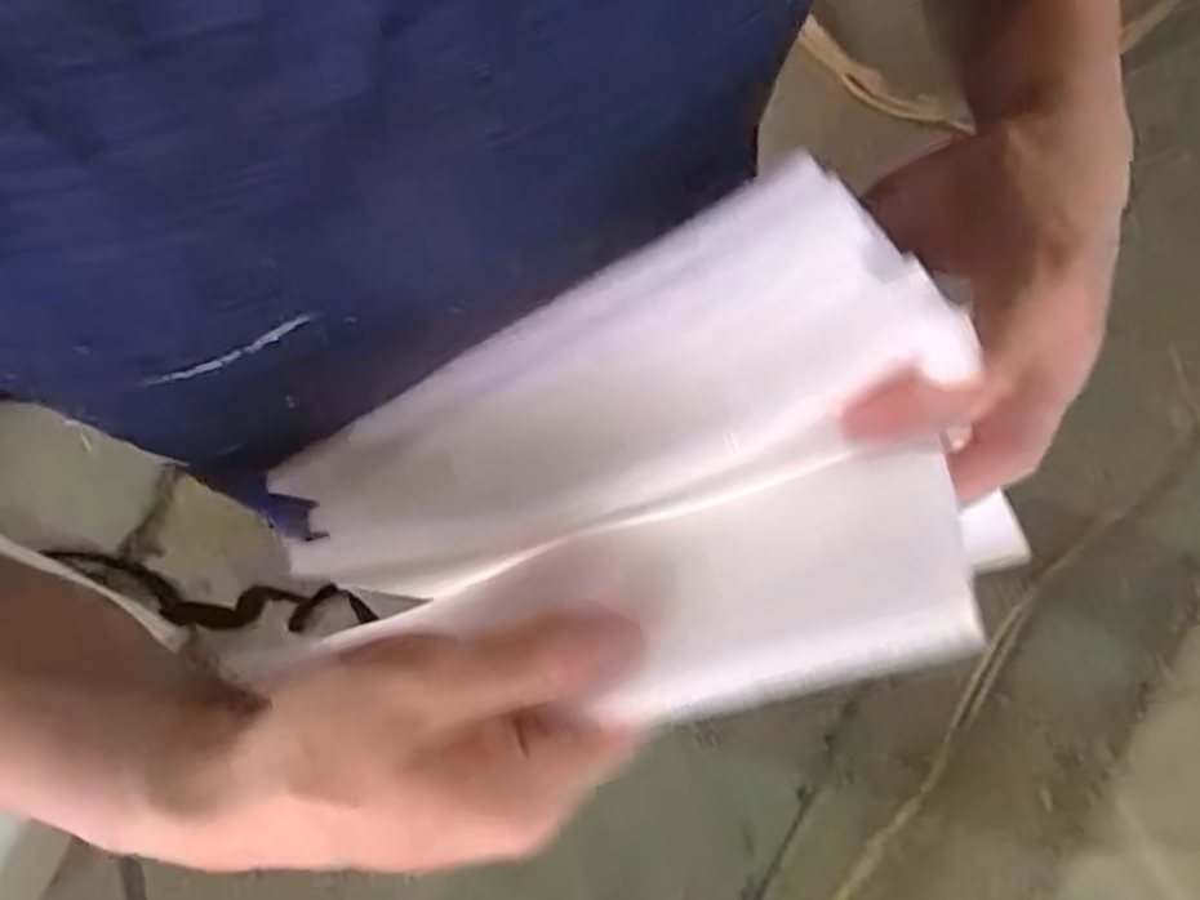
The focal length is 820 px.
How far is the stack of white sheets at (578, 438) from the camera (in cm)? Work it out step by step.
Edges: (239, 680), (922, 266)
True size ≈ 25.6 cm
Apparent size = √((922 - 239)² + (680 - 266)²) = 799 px
Depth = focal length × true size / apparent size = 820 × 25.6 / 799 = 26.3 cm
